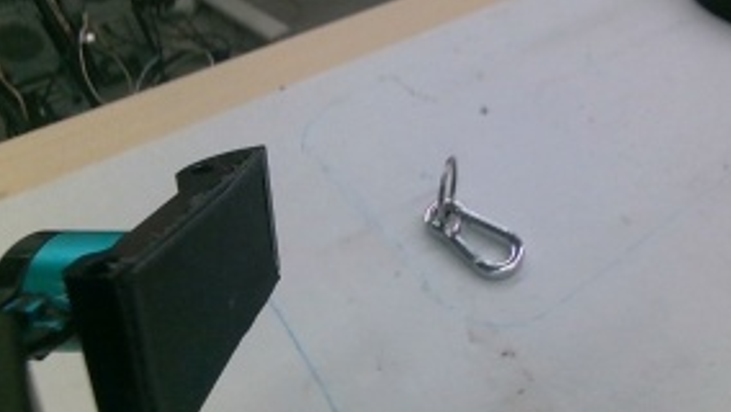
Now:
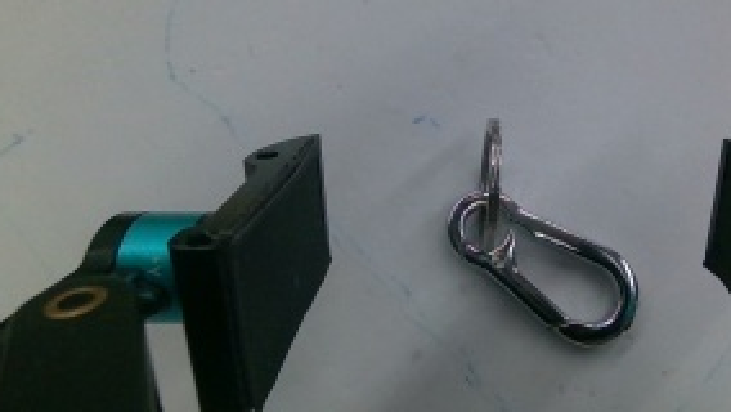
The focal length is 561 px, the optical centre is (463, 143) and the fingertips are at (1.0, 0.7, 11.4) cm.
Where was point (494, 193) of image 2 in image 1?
[450, 199]
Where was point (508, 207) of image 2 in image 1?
[456, 206]
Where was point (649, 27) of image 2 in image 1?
[559, 143]
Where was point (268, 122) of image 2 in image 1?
[345, 171]
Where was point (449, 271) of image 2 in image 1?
[422, 238]
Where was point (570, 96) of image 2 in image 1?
[507, 170]
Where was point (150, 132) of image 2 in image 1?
[285, 170]
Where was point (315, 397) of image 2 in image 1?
[339, 287]
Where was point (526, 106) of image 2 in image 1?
[481, 172]
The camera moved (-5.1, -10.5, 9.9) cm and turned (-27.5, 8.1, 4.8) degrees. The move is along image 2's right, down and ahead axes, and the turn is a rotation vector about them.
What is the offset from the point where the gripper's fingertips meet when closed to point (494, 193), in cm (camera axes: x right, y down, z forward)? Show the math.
Match in image 1: (450, 199)
Lens distortion: small
Without the rotation = (450, 199) rotated by (27.5, -8.1, -4.8) degrees = (358, -78)
Shift in y = -78 - 193 = -271 px
Pixels from centre = -78 - 143 = -221 px
Depth = (focal length × move down - pixels from centre × move ahead) / shift = (561 × (-10.5) - (-221) × 9.9) / (-271) = (-5890.5 - (-2187.9)) / (-271) = -3702.6 / (-271) = 13.7 cm
Right of the camera = (x - centre x) × depth / focal length = (494 - 463) × 13.7 / 561 = 0.8 cm
Down from the camera = (y - centre y) × depth / focal length = (193 - 143) × 13.7 / 561 = 1.2 cm
Offset = (right, down, depth) - fingertips = (0.8, 1.2, 13.7) - (1.0, 0.7, 11.4) = (-0.2, 0.5, 2.3) cm
Would the fingertips close on that exact spot? no
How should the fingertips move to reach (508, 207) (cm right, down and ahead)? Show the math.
Match in image 1: (456, 206)
Lens distortion: small
Without the rotation = (456, 206) rotated by (27.5, -8.1, -4.8) degrees = (365, -70)
Shift in y = -70 - 207 = -277 px
Pixels from centre = -70 - 143 = -213 px
Depth = (focal length × move down - pixels from centre × move ahead) / shift = (561 × (-10.5) - (-213) × 9.9) / (-277) = (-5890.5 - (-2108.7)) / (-277) = -3781.8 / (-277) = 13.7 cm
Right of the camera = (x - centre x) × depth / focal length = (508 - 463) × 13.7 / 561 = 1.1 cm
Down from the camera = (y - centre y) × depth / focal length = (207 - 143) × 13.7 / 561 = 1.6 cm
Offset = (right, down, depth) - fingertips = (1.1, 1.6, 13.7) - (1.0, 0.7, 11.4) = (0.1, 0.9, 2.3) cm
Would the fingertips close on that exact spot? no
